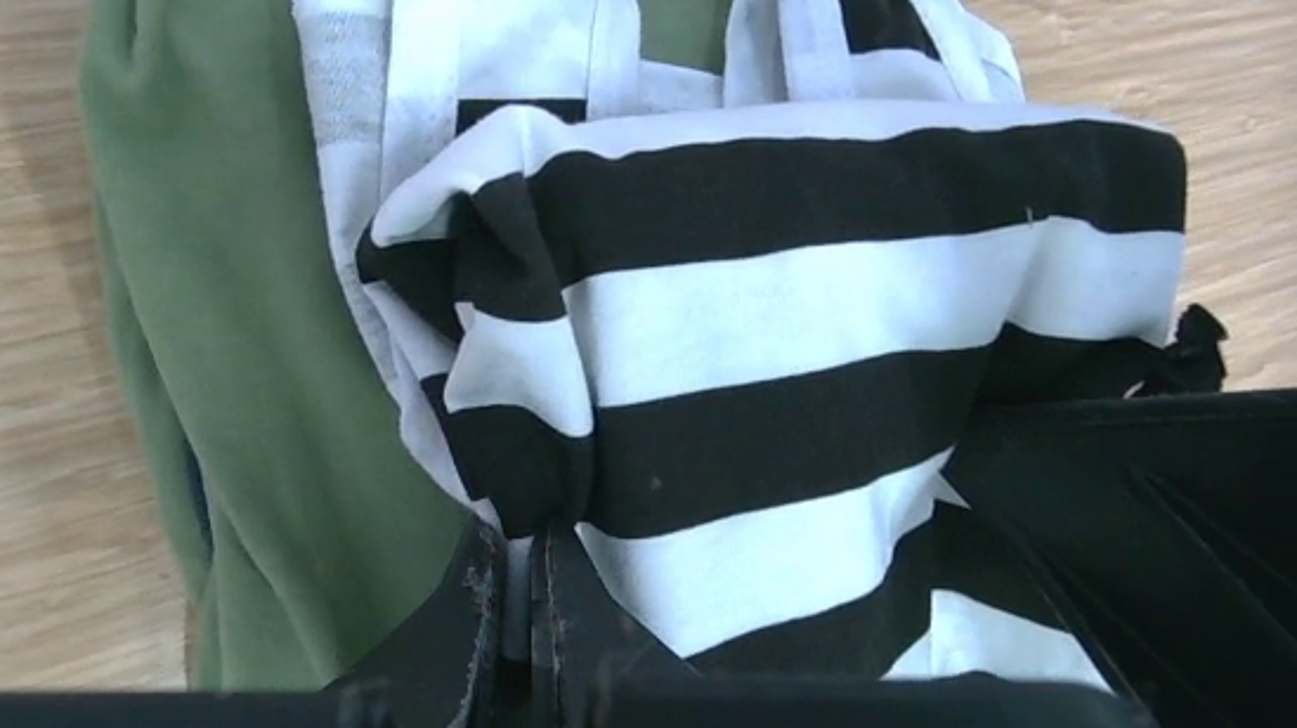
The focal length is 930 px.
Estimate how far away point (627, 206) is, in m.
0.13
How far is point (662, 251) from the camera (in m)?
0.13
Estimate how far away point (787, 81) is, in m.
0.17
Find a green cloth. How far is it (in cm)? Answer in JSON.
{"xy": [246, 369], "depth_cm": 15.9}
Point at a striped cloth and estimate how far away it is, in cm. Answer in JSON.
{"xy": [698, 315], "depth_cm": 13.6}
